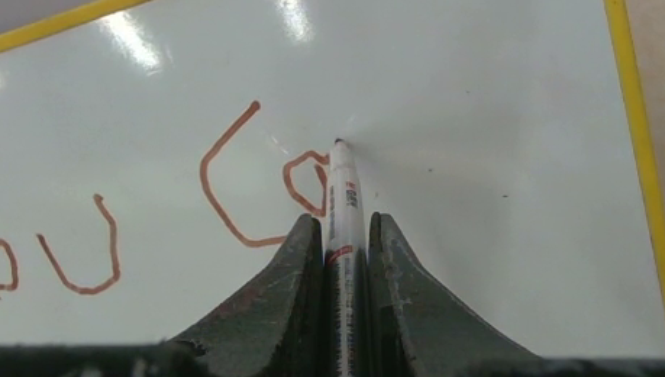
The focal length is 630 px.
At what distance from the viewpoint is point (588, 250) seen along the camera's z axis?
8.56 inches

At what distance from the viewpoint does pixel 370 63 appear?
20.6cm

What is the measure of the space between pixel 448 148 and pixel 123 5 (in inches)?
4.76

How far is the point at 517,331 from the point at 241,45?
0.476 ft

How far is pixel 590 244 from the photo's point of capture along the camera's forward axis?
216 mm

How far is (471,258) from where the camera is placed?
0.227m

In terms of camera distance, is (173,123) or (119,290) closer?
(173,123)

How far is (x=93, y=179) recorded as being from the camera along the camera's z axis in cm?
24.2

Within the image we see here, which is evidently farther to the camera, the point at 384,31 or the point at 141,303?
the point at 141,303

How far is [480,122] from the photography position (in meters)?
0.207

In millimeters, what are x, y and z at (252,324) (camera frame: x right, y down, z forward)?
(-11, 18, 86)

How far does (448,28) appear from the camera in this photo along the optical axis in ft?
0.646

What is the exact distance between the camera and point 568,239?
8.55 inches

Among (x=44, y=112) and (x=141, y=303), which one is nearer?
(x=44, y=112)

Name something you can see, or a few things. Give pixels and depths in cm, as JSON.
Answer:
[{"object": "slim marker", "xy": [339, 284], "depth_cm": 11.6}]

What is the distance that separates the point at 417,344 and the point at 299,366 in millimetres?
16

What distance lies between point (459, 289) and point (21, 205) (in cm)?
17.3

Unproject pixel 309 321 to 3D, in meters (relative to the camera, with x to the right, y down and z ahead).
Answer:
(-0.003, 0.020, 0.096)
